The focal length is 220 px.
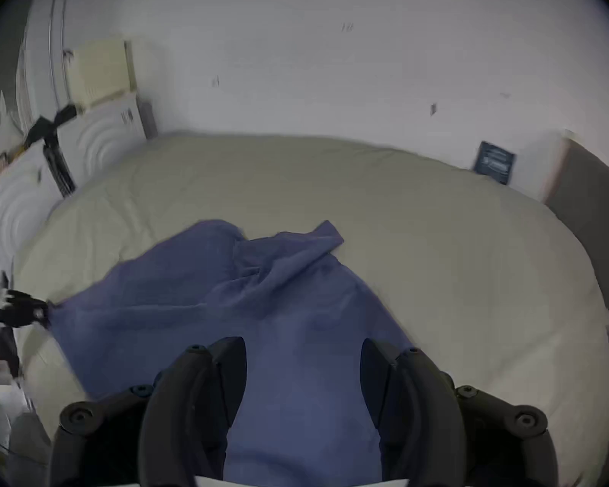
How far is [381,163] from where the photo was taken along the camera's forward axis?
0.591m

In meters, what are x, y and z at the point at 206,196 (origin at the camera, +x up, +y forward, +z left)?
(0.104, 0.445, 0.218)

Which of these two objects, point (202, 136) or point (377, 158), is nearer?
point (377, 158)

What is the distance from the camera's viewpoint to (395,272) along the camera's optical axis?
0.297 meters

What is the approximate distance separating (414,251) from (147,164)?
89.9 centimetres

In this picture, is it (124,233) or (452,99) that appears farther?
(452,99)

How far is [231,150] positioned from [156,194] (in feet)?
1.026

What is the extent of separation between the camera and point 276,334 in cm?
22.7

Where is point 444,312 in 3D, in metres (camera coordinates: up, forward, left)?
(-0.093, 0.242, -0.188)

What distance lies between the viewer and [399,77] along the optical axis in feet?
1.888

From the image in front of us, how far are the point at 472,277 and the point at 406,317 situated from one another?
0.152 metres

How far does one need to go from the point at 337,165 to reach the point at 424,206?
261 mm

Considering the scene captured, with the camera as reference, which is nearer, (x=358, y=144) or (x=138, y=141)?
(x=358, y=144)

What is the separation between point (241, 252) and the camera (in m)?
0.309

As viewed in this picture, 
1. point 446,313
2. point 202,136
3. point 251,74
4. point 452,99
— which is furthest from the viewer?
point 202,136

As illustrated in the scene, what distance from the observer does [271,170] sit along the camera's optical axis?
0.542m

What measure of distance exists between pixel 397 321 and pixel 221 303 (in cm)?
21.8

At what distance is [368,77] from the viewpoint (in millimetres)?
619

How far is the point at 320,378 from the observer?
194mm

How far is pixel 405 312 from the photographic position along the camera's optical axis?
0.248 metres

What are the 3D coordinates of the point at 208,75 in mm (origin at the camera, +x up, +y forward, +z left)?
(847, 806, 479)

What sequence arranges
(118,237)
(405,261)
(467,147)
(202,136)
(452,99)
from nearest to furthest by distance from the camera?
(405,261) → (118,237) → (452,99) → (467,147) → (202,136)

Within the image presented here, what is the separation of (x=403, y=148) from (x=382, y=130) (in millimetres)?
108
